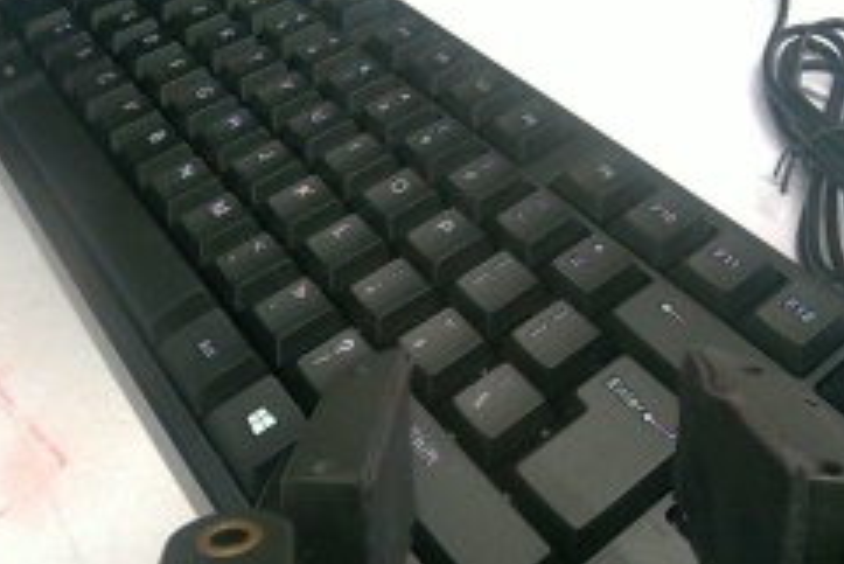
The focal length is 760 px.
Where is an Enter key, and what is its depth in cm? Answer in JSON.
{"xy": [597, 478], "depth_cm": 13.6}
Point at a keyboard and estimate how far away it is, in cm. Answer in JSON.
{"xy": [316, 194], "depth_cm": 18.6}
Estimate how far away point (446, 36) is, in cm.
23.1
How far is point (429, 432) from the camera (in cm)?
14.5
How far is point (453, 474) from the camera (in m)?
0.14
